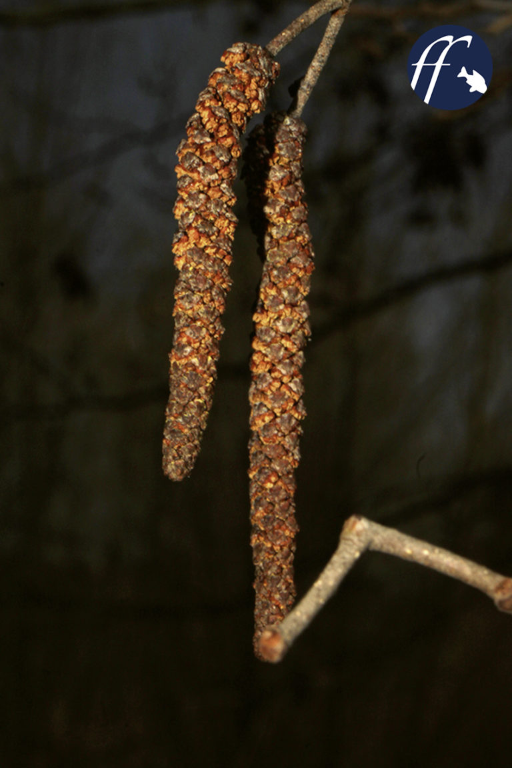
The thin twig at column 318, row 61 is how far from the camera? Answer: 5.2 inches.
